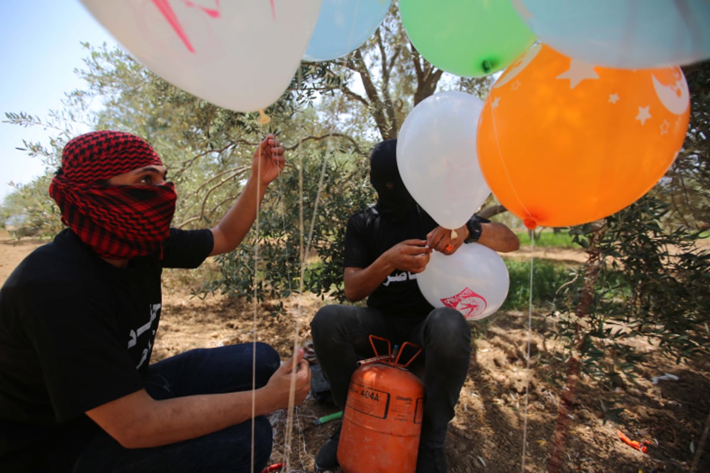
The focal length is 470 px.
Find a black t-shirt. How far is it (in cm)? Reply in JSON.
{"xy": [376, 244], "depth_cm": 150.0}
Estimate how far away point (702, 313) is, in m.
1.279
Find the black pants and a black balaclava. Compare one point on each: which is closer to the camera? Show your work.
Black pants: pixel (426, 333), depth ≈ 131.0 cm
Black balaclava: pixel (390, 183), depth ≈ 145.9 cm
Compare the depths: 131.0 < 145.9
Answer: black pants
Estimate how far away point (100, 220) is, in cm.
100.5
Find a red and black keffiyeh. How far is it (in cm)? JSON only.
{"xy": [113, 204], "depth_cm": 101.3}
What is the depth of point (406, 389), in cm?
118.9
